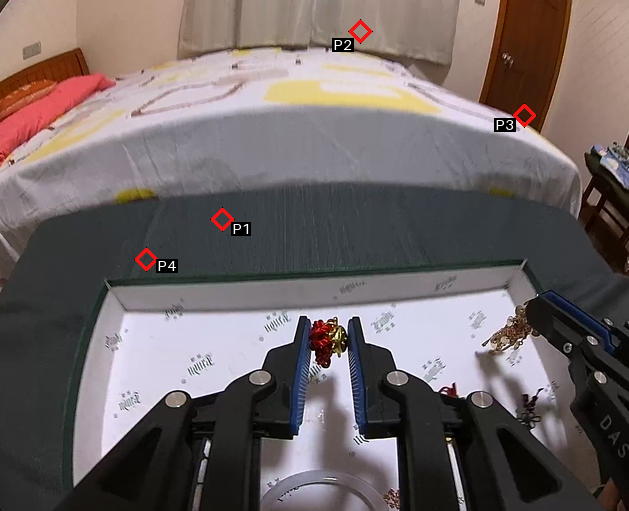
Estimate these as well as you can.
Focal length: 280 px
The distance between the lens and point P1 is 0.286 metres.
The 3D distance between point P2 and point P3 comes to 1.567 metres.
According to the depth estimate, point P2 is 1.175 metres from the camera.
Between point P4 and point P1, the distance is 0.093 metres.
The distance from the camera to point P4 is 0.238 metres.
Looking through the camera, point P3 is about 1.589 metres away.
